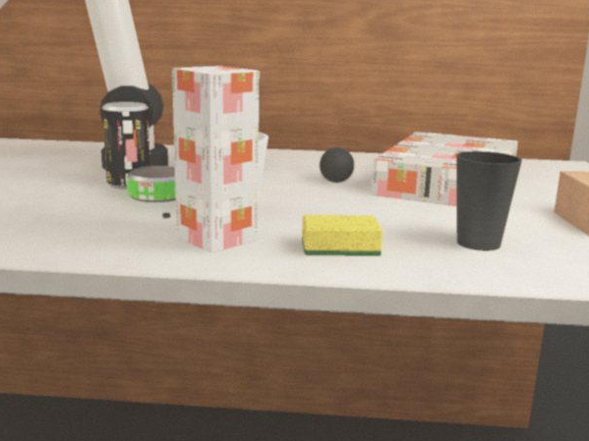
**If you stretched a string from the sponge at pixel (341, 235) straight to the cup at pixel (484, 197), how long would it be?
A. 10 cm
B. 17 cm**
B

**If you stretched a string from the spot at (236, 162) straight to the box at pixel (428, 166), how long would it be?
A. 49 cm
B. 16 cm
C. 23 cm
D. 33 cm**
D

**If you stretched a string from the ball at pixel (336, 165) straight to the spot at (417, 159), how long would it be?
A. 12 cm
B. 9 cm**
A

